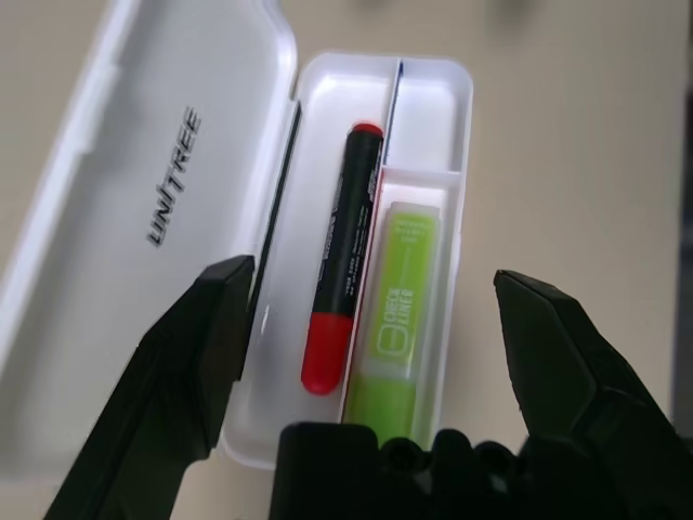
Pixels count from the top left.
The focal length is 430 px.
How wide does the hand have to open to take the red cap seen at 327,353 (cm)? About 1.6 centimeters.
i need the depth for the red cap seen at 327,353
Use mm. Its depth is about 178 millimeters.
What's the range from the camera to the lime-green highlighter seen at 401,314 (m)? Depth: 0.179 meters.
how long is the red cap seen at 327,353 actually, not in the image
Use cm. I'd say 3.4 centimeters.
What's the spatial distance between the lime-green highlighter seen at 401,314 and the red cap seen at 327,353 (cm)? Straight line: 3.5 centimeters.
